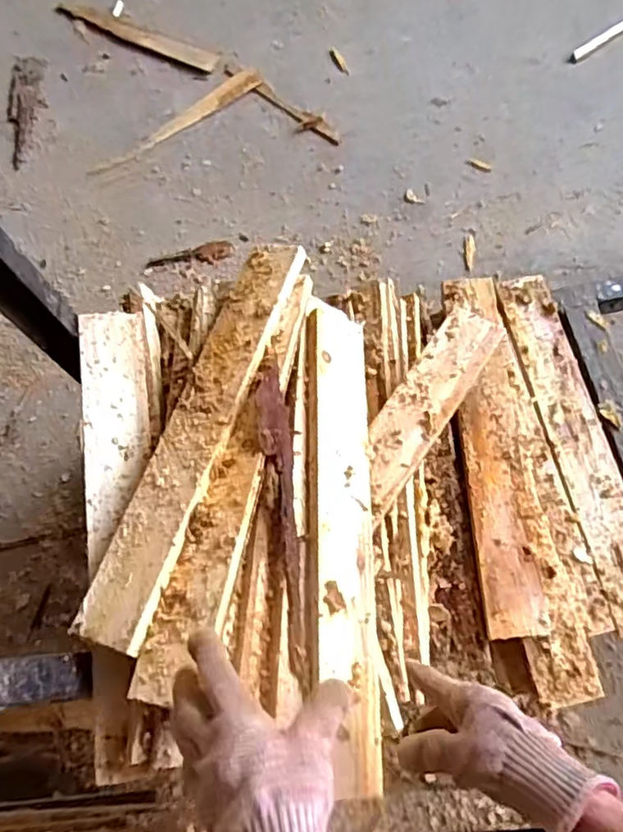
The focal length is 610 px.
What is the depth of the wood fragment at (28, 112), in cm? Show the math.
Edge pixels: (28, 56), (17, 170)
Actual size ~ 26.2 cm
Size in the image = sqrt((28 - 17)**2 + (170 - 56)**2) = 115 px
Depth = focal length * actual size / size in the image = 610 * 26.2 / 115 = 139.0 cm
